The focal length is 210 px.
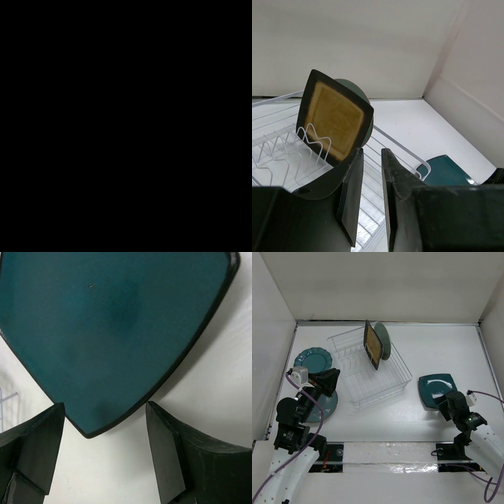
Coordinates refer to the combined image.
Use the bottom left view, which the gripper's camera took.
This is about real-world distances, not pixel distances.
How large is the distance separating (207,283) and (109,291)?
0.065m

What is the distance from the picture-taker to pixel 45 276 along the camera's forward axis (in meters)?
0.174

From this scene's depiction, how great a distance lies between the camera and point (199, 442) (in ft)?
0.255

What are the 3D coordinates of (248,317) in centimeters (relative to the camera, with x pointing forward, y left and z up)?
(11.9, -6.8, 3.4)

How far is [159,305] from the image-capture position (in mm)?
129

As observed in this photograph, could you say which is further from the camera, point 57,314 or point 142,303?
point 57,314

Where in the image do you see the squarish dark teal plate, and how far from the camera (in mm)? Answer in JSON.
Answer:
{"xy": [111, 320], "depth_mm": 151}

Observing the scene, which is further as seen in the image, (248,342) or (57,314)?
(57,314)

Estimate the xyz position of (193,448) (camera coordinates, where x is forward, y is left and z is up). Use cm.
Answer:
(6.8, -2.2, -2.3)

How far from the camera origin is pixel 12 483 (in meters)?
0.070

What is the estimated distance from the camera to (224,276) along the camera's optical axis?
10.8 centimetres

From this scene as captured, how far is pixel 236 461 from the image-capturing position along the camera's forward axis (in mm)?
45

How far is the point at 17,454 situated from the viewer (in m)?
0.074

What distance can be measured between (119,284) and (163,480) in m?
0.122

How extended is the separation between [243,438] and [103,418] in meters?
0.106

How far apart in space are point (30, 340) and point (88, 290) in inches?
3.65

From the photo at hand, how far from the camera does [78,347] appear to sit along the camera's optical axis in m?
0.177

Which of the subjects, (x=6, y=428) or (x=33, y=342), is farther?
(x=6, y=428)
